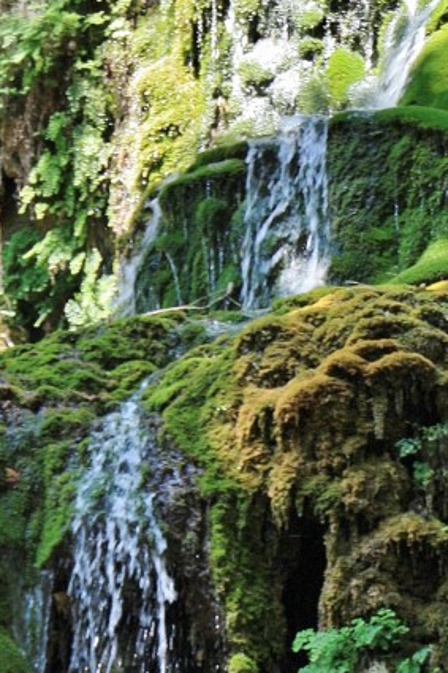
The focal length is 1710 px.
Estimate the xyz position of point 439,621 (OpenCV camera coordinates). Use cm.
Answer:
(68, 89, 539)

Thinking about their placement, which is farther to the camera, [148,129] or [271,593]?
[148,129]

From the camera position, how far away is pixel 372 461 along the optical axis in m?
5.64

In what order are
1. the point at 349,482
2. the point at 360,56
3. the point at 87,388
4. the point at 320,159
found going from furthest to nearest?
the point at 360,56, the point at 320,159, the point at 87,388, the point at 349,482

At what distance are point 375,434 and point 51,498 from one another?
143cm

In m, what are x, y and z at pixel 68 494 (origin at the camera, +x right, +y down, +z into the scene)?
(-0.57, 0.58, 6.42)

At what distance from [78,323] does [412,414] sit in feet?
17.7

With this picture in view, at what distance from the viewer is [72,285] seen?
11485mm

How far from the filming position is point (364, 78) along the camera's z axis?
9938 mm

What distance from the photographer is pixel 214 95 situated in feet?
34.4

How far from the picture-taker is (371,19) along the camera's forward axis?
33.7ft

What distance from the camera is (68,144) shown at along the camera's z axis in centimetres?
1152

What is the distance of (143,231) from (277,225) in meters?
0.94

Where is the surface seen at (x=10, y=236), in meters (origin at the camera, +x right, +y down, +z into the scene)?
(-1.48, -0.70, 12.01)

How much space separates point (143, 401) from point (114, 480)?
1.20ft

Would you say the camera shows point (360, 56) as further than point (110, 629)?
Yes

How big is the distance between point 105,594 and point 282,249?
2789 millimetres

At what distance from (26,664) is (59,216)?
222 inches

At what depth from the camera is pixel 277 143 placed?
28.3 feet

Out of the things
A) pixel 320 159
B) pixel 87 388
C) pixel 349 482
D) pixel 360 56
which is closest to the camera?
pixel 349 482

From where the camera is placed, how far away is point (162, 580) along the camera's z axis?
6.07m

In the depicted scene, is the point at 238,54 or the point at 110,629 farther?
the point at 238,54

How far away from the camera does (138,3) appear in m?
11.5
